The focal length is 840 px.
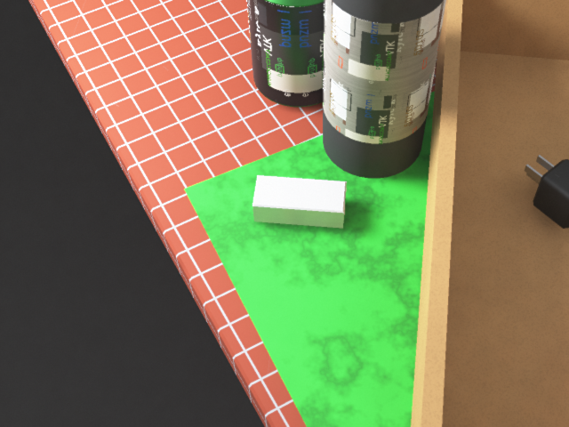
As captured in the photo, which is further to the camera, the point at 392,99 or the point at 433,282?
the point at 392,99

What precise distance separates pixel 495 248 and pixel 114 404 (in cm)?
85.2

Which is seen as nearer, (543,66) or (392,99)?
(392,99)

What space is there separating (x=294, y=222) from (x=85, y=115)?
111.6 cm

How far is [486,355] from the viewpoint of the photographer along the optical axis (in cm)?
52.9

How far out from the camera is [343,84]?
21.60 inches

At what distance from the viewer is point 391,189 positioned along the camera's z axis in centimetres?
60.9

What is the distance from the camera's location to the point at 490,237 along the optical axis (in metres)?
0.579

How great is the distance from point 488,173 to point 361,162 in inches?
3.73

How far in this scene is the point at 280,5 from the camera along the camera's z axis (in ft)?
1.881

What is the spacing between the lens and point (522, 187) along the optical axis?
0.604 metres

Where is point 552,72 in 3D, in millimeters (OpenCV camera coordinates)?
(214, -113, 668)

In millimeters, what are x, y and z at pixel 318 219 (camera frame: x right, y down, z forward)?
(24, 4, 584)

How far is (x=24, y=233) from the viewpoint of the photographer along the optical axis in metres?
1.462

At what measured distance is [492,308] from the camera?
54.8 centimetres

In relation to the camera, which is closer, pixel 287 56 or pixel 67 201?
pixel 287 56

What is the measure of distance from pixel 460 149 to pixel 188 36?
252mm
